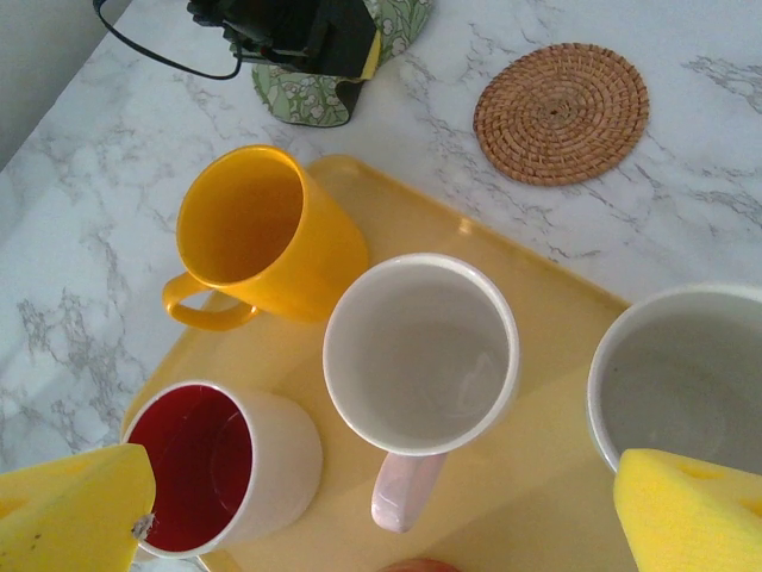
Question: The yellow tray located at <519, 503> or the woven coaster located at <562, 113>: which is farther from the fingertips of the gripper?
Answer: woven coaster

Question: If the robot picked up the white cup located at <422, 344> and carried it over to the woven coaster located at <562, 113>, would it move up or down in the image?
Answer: up

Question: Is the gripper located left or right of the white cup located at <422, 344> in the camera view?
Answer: left

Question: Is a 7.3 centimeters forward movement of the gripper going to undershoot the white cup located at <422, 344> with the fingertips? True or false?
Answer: True

